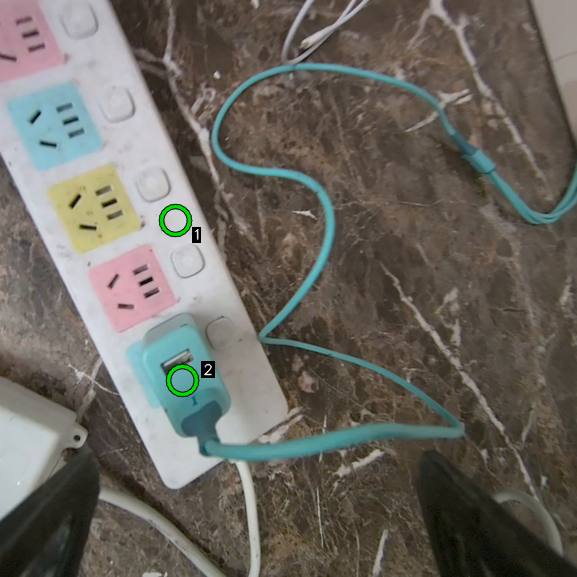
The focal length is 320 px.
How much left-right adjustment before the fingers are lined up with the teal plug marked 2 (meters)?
0.03 to the left
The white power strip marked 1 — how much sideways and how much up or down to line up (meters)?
0.04 to the left, 0.04 up
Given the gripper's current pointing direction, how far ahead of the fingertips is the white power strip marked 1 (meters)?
0.11
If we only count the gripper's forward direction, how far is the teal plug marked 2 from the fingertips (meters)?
0.04
